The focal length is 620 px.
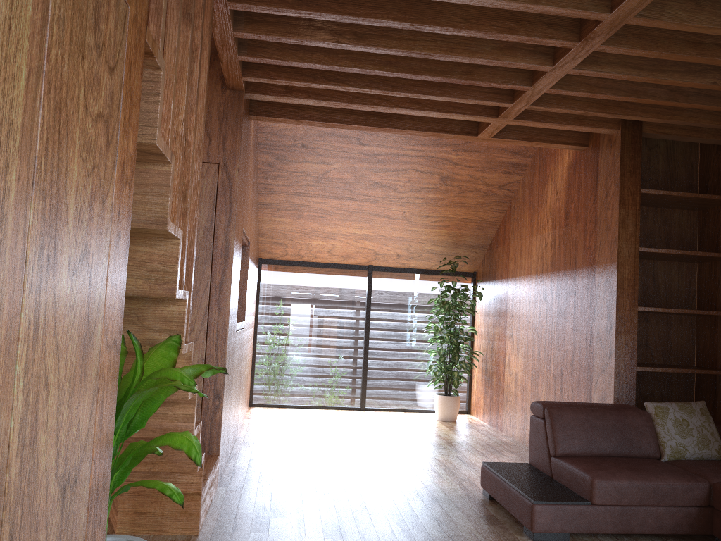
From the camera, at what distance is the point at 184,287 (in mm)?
2181

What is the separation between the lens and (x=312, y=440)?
4962mm

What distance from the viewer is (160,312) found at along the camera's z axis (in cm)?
203

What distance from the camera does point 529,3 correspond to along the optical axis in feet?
8.23

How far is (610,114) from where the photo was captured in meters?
3.75

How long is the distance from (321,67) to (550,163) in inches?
99.1

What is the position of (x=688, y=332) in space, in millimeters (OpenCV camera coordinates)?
(2263, 413, 4439)

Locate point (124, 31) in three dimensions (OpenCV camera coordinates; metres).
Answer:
(-0.45, -0.44, 1.14)

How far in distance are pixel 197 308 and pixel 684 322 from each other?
3338 millimetres

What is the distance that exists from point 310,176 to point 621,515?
148 inches

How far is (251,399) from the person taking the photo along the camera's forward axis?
651cm

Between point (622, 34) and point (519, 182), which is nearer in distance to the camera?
point (622, 34)

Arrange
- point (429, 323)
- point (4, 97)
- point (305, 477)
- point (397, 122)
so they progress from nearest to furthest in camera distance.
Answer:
point (4, 97) → point (305, 477) → point (397, 122) → point (429, 323)

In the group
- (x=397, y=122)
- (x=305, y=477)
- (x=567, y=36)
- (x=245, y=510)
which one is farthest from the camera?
(x=397, y=122)

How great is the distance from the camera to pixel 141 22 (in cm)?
125

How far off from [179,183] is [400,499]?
2289 mm

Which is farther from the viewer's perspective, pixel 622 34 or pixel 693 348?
pixel 693 348

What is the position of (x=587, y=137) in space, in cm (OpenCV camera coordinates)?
(155, -97, 445)

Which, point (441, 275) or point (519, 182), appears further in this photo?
point (441, 275)

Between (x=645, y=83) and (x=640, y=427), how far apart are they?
1925 millimetres

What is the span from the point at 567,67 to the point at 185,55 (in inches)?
76.6

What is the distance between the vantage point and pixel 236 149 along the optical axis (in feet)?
12.0

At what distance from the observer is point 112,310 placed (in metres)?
1.18
